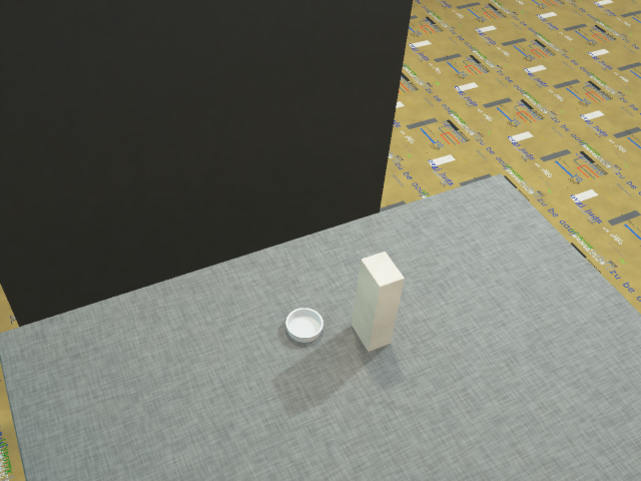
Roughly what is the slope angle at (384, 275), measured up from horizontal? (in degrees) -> 0
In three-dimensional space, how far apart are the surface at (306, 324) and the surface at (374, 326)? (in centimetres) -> 11
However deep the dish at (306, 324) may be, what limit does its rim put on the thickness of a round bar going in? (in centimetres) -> 5
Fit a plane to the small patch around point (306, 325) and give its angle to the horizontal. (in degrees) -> 0
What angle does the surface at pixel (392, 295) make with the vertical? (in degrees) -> 0
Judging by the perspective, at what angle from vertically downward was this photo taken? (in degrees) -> 44
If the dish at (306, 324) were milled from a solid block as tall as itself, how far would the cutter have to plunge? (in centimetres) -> 1
